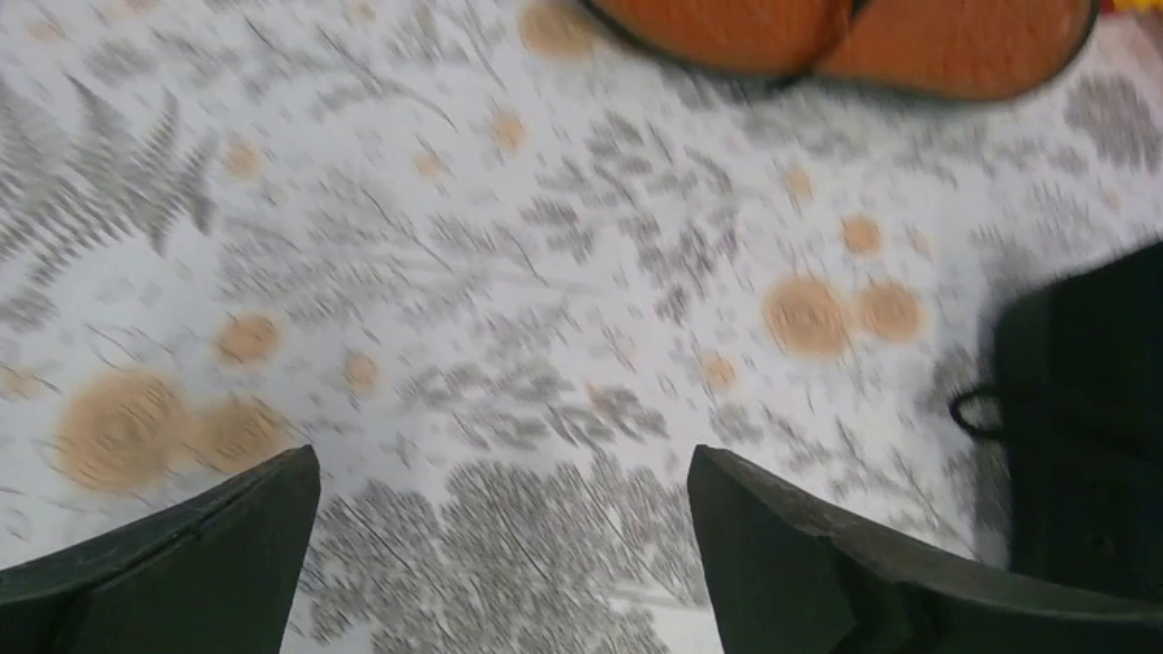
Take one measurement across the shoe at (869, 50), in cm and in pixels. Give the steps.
Real span ~ 19.5 cm
Opposite edges: (644, 50), (1079, 50)
Apparent span = 1079 - 644 = 435 px
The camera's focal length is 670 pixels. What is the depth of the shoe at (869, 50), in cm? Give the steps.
Depth = focal length * real span / apparent span = 670 * 19.5 / 435 = 30.0 cm
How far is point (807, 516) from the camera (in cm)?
9.9
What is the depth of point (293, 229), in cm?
27.4
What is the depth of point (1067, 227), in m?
0.326
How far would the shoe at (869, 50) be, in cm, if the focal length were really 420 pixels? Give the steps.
Depth = focal length * real span / apparent span = 420 * 19.5 / 435 = 18.8 cm
